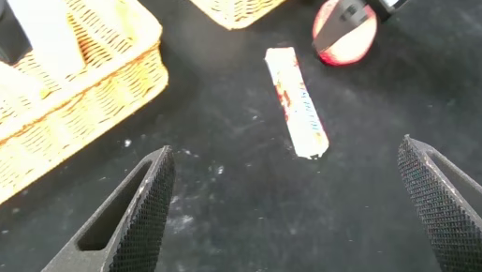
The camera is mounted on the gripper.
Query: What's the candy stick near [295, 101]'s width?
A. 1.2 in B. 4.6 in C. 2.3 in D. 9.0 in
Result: A. 1.2 in
